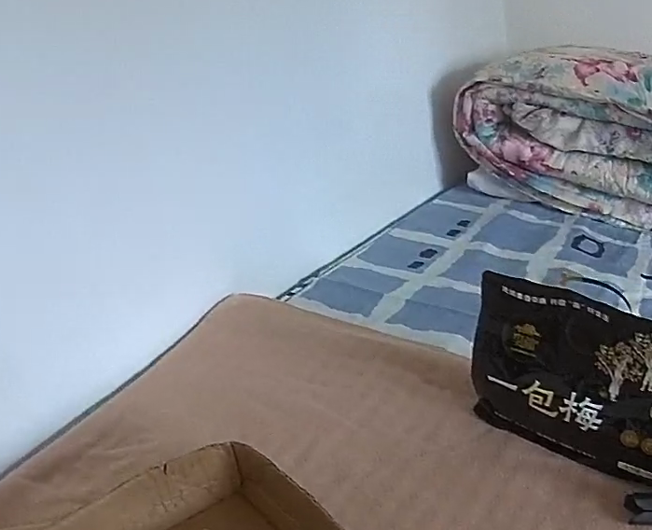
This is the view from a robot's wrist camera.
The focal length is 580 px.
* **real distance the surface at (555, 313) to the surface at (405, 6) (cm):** 75.9
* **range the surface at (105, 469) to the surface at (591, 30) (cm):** 149.6
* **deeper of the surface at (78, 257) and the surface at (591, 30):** surface at (591, 30)
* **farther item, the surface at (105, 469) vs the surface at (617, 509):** surface at (105, 469)
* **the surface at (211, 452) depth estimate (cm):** 42.0
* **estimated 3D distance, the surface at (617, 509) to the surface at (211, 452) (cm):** 34.7
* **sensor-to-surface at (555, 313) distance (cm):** 45.4
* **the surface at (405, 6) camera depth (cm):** 100.1
